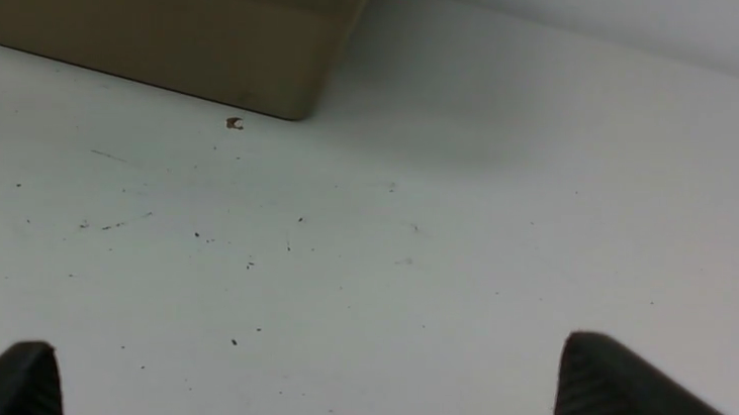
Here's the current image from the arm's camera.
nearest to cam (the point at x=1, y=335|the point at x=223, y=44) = point at x=1, y=335
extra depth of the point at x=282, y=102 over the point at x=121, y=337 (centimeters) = 11.6
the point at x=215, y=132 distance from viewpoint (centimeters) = 43.1
